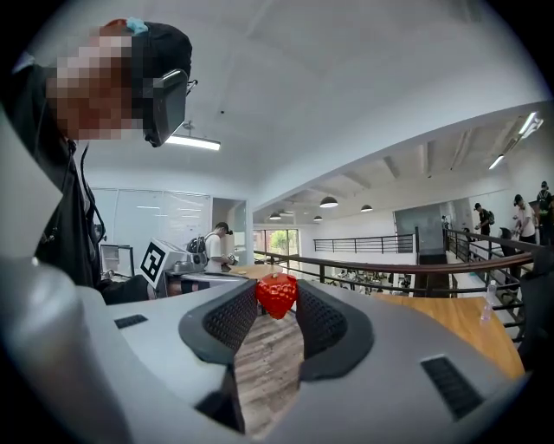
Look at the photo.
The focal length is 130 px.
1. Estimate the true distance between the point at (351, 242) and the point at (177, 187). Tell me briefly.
roughly 624 centimetres
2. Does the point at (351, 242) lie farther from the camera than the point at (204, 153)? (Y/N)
Y
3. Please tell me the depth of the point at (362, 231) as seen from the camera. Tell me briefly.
The depth is 497 centimetres.
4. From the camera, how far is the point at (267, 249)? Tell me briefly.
Depth: 602 centimetres.
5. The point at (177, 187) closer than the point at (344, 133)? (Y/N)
N
